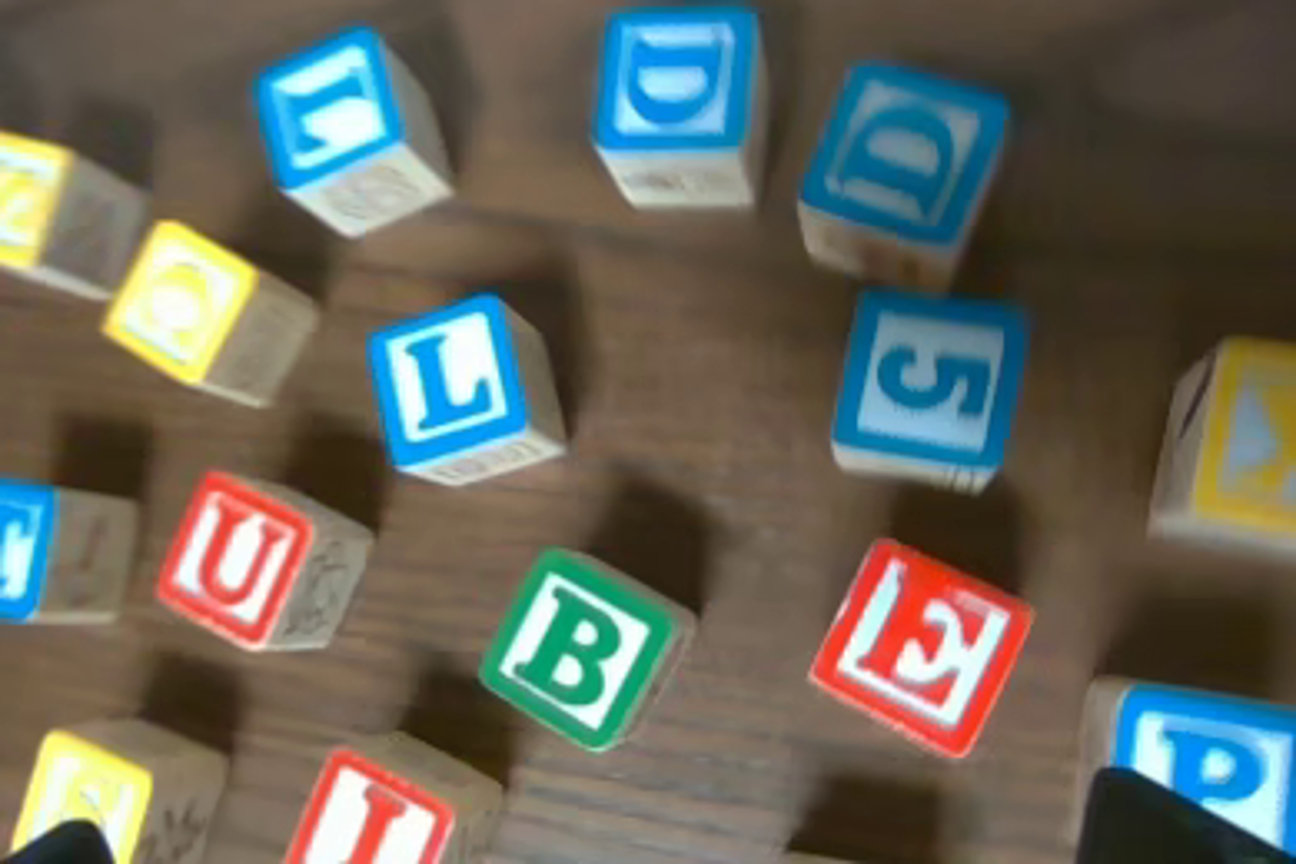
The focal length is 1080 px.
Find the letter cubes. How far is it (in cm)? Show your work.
Location: (918, 646)
Opposite edges: (843, 609), (1003, 689)
Size in pixels = √((1003 - 843)² + (689 - 609)²) = 179 px
Real size ≈ 3.0 cm
Distance from the camera = focal length × real size / size in pixels = 1080 × 3.0 / 179 = 18.1 cm
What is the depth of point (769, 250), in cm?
23.6
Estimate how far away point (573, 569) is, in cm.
20.9
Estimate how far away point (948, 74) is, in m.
0.229
